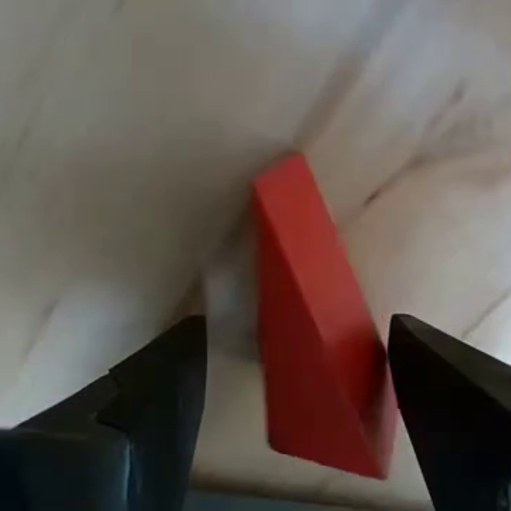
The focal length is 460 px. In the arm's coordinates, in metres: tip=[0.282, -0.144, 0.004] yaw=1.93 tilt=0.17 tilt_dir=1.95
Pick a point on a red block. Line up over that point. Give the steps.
Red block: pixel (312, 320)
Spot straight below the gripper: (294, 337)
Error right in the picture ≈ 0.002 m
Error up in the picture ≈ 0.010 m
Picture right, in the arm's axes = (cos(yaw), sin(yaw)) = (cos(1.93), sin(1.93)) = (-0.352, 0.936)
Picture up, in the arm's axes = (-sin(yaw), cos(yaw)) = (-0.936, -0.352)
Move = error right × picture right + error up × picture up = 0.002 × (-0.352, 0.936) + 0.010 × (-0.936, -0.352) = (-0.010, -0.002) m
New position = tip + move = (0.282, -0.144) + (-0.010, -0.002) = (0.272, -0.146) m
Distance to move = √((-0.010)² + (-0.002)²) = 0.010 m
Lined up before the move (within 0.02 m)? 0.010 < 0.02, so yes
